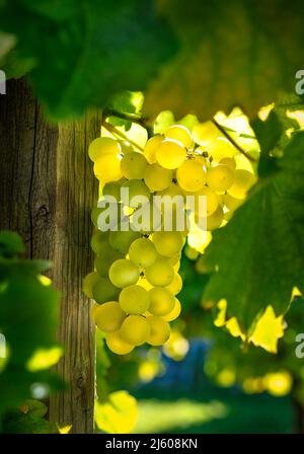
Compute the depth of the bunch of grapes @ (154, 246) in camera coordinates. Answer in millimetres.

622 millimetres.

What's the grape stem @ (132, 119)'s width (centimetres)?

0.5 centimetres.

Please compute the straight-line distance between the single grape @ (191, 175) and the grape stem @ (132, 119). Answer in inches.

3.1 inches.

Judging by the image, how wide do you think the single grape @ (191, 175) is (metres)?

0.017 metres.

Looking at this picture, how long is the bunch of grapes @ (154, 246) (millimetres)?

131 millimetres.

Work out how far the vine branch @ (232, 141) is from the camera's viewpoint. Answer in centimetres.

67.2 centimetres.

